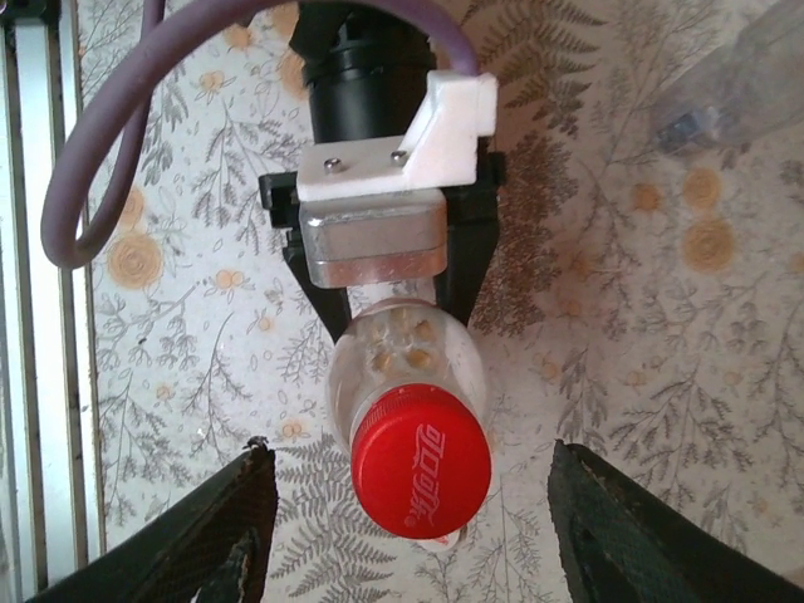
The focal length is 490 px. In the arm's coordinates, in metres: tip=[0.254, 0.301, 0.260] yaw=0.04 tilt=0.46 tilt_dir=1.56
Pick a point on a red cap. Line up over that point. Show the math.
Red cap: pixel (420, 451)
Spot straight below the gripper: (412, 455)
Offset right in the picture ≈ 0.002 m
Offset up in the picture ≈ 0.001 m
Picture right, in the arm's axes = (cos(yaw), sin(yaw)) = (cos(0.04), sin(0.04)) = (0.999, 0.040)
Picture up, in the arm's axes = (-sin(yaw), cos(yaw)) = (-0.040, 0.999)
Move = offset right * picture right + offset up * picture up = 0.002 * (0.999, 0.040) + 0.001 * (-0.040, 0.999) = (0.002, 0.001) m
New position = tip + move = (0.254, 0.301) + (0.002, 0.001) = (0.256, 0.302) m
Distance to move = sqrt(0.002^2 + 0.001^2) = 0.002 m
Lined up before moving (within 0.02 m)? 0.002 < 0.02, so yes
